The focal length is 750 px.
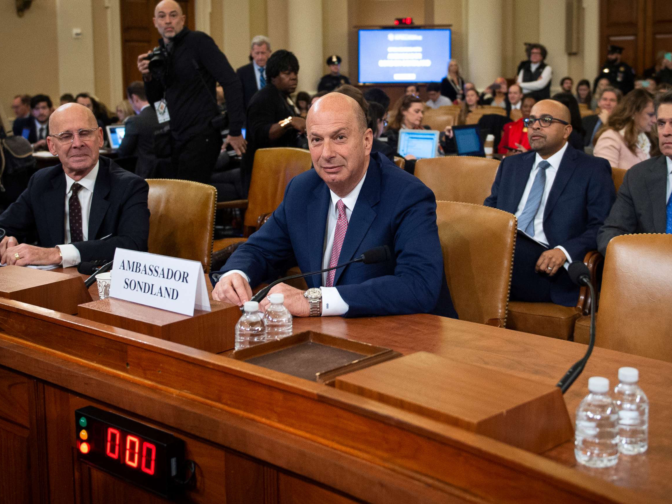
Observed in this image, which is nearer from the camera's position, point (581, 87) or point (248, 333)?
point (248, 333)

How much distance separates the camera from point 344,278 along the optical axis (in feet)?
6.61

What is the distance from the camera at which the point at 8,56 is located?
364 inches

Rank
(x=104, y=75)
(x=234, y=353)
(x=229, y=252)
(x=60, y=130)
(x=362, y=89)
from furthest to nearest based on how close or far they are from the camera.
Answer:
(x=362, y=89) > (x=104, y=75) > (x=229, y=252) > (x=60, y=130) > (x=234, y=353)

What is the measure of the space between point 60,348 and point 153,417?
1.10 feet

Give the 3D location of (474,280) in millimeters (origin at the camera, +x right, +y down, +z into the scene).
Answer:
(415, 85, 2264)

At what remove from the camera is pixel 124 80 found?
10717 mm

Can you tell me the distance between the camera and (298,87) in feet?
39.0

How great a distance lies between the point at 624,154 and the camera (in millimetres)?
4161

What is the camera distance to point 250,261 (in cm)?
210

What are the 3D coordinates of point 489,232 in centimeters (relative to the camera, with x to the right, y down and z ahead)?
(46, -6, 225)

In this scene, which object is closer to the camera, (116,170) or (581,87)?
(116,170)

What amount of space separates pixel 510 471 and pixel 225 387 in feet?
1.63

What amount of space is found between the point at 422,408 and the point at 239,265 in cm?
116

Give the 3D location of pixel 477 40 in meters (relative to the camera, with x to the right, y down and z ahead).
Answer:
(2.23, -3.32, 11.85)

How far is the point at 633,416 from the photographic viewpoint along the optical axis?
3.45 ft

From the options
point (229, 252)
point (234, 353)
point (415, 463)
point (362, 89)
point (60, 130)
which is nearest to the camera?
point (415, 463)

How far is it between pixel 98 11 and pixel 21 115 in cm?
205

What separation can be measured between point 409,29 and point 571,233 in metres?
10.5

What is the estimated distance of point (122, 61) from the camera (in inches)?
419

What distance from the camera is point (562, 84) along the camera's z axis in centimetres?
1112

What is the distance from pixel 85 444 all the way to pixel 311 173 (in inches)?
42.5

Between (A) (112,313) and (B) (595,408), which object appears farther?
(A) (112,313)
